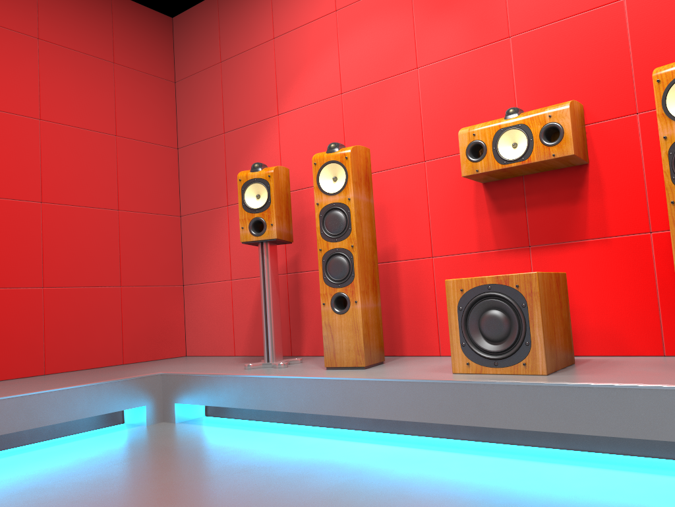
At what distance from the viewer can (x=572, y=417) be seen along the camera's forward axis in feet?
5.89

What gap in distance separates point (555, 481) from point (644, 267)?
1.14 meters

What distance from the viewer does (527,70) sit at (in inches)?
107

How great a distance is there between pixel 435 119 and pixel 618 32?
90cm

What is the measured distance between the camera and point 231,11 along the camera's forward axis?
3.97 metres

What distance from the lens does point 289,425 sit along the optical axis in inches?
107

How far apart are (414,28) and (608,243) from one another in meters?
1.50

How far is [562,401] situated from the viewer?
71.4 inches

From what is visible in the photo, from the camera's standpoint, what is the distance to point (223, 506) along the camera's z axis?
64.3 inches

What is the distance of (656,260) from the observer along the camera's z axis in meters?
2.37

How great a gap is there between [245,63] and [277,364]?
2078 mm

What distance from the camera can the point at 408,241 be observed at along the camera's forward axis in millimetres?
3077

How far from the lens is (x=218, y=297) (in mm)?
3955

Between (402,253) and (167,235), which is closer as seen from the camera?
(402,253)

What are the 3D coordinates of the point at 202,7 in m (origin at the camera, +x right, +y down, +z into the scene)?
(-0.96, -1.75, 4.16)

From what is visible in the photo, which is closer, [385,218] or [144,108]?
[385,218]

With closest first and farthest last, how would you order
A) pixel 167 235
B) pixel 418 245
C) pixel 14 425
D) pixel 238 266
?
pixel 14 425 < pixel 418 245 < pixel 238 266 < pixel 167 235

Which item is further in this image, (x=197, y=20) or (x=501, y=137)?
(x=197, y=20)

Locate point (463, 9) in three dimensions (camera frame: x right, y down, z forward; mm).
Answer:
(629, -1220, 2928)

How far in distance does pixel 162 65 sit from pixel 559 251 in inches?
122

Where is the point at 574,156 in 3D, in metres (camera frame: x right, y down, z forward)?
(0.97, -0.40, 2.39)

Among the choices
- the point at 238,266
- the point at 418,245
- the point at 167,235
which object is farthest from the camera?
the point at 167,235

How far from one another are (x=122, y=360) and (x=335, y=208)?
1.95 meters
